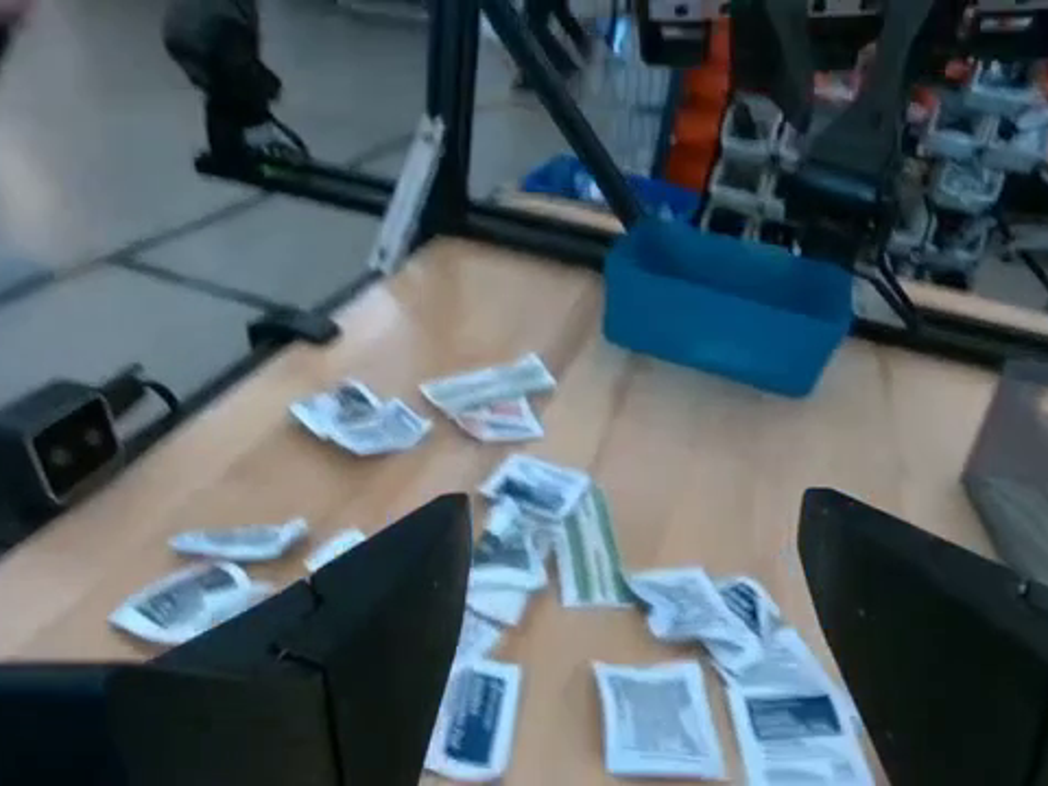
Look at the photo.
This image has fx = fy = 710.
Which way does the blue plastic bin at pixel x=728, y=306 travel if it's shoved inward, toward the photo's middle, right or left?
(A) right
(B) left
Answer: (B) left
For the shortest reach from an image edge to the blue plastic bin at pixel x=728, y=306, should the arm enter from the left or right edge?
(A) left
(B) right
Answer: (B) right
